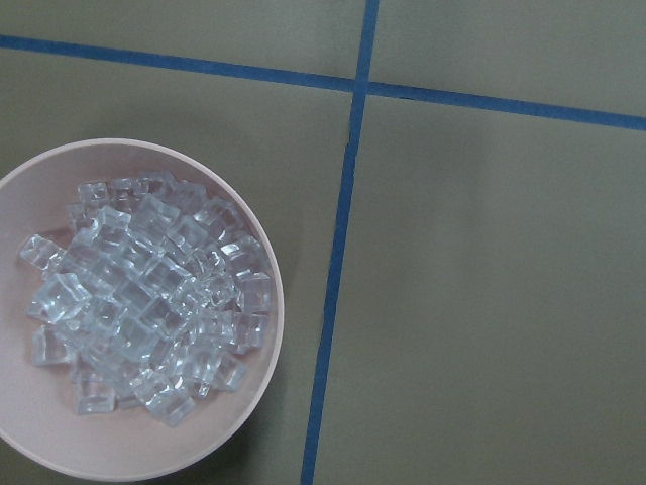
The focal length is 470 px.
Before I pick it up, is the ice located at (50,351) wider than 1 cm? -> Yes.
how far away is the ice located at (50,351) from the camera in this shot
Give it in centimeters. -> 32.3 cm.
